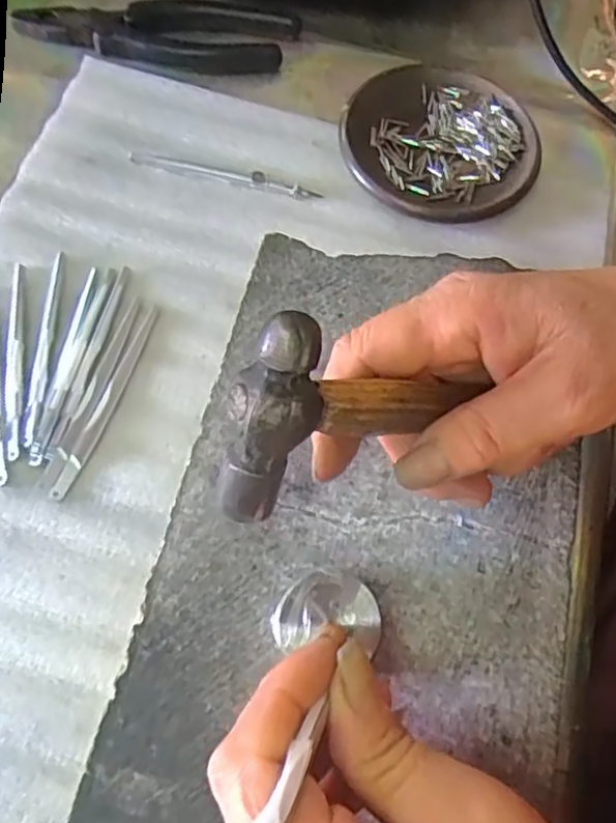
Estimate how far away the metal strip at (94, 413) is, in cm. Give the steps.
Edges: (151, 305), (50, 497)
Actual span ≈ 10.3 cm
Apparent span = √((151 - 50)² + (497 - 305)²) = 217 px
Focal length ≈ 660 px
Depth = focal length · actual span / apparent span = 660 · 10.3 / 217 = 31.3 cm
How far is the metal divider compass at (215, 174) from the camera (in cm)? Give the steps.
Edges: (131, 153), (320, 194)
Actual span ≈ 10.9 cm
Apparent span = √((320 - 131)² + (194 - 153)²) = 193 px
Depth = focal length · actual span / apparent span = 660 · 10.9 / 193 = 37.3 cm
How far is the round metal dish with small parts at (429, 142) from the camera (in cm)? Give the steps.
Edges: (338, 143), (541, 143)
Actual span ≈ 11.9 cm
Apparent span = 541 - 338 = 203 px
Depth = focal length · actual span / apparent span = 660 · 11.9 / 203 = 38.7 cm
